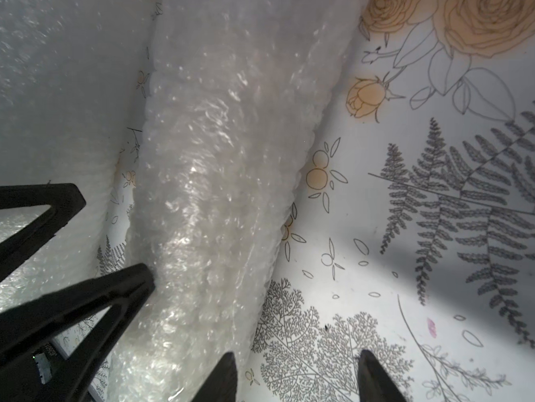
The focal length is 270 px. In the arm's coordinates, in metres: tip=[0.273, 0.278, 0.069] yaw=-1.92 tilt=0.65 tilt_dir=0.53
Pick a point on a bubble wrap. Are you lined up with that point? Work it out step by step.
Bubble wrap: pixel (254, 36)
Going straight down, the gripper lands at: (349, 308)
Error right in the image ≈ -0.023 m
Error up in the image ≈ 0.112 m
Image right, in the arm's axes = (cos(yaw), sin(yaw)) = (cos(-1.92), sin(-1.92)) = (-0.342, -0.940)
Image up, in the arm's axes = (-sin(yaw), cos(yaw)) = (0.940, -0.342)
Move = error right × image right + error up × image up = -0.023 × (-0.342, -0.940) + 0.112 × (0.940, -0.342) = (0.113, -0.017) m
Target = tip + move = (0.273, 0.278) + (0.113, -0.017) = (0.386, 0.261) m
Distance to move = √(0.113² + (-0.017)²) = 0.114 m
Lined up (within 0.02 m)? 0.114 ≥ 0.02, so no
